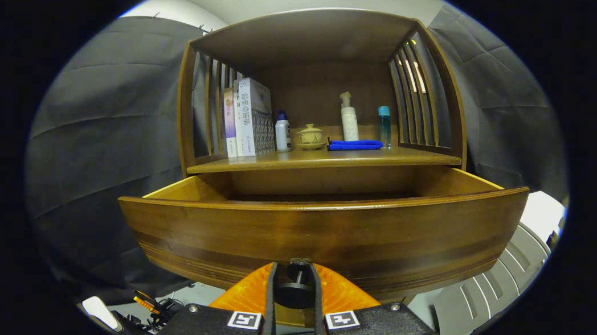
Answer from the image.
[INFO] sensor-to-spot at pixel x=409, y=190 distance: 391 millimeters
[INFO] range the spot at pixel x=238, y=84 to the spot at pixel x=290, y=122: 249 millimeters
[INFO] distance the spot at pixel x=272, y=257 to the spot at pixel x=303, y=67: 687 millimeters
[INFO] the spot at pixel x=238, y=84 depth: 453 millimeters
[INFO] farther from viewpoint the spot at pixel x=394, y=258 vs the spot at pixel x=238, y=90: the spot at pixel x=238, y=90
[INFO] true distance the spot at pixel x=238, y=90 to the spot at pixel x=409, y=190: 538 millimeters
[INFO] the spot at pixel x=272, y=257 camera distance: 143 millimeters
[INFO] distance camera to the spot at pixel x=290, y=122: 644 millimeters
